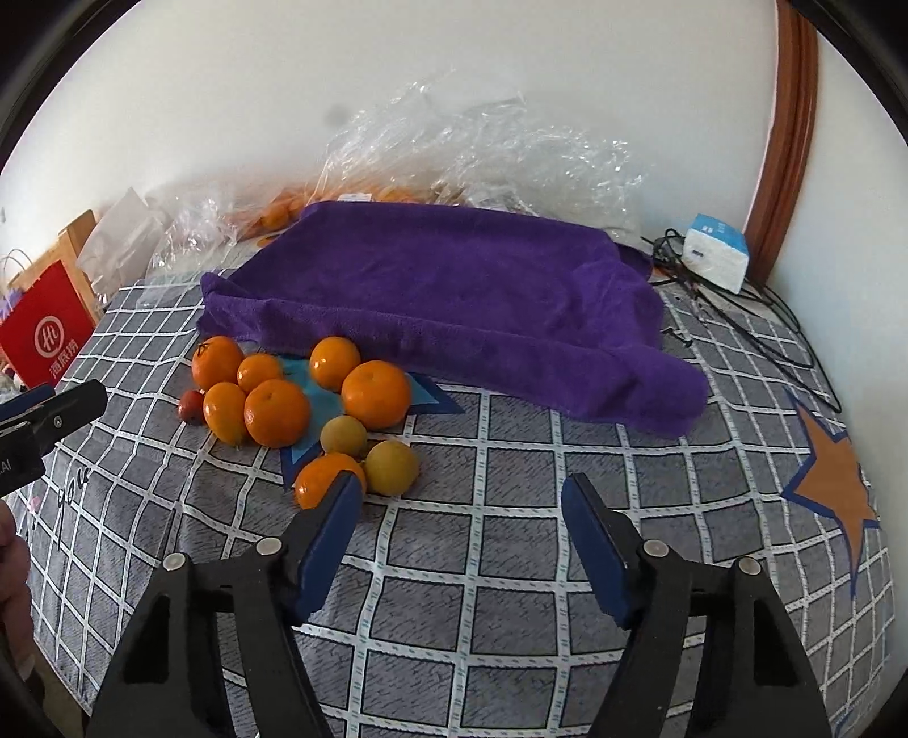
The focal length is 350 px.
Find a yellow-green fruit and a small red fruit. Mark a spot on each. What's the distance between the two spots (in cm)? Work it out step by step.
Yellow-green fruit: at (392, 465), depth ≈ 16.2 cm
Small red fruit: at (190, 411), depth ≈ 18.5 cm
Offset in the image plane ≈ 15.1 cm
Depth offset = 18.5 - 16.2 = 2.3 cm
Straight-line distance = sqrt(offset in the image plane^2 + depth offset^2) = sqrt(15.1^2 + 2.3^2) = 15.3 cm
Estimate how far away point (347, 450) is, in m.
0.175
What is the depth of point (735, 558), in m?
0.130
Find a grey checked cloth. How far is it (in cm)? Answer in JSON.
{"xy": [461, 619], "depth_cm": 12.7}
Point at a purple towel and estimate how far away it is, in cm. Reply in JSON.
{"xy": [521, 306], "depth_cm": 27.0}
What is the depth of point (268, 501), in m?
0.159
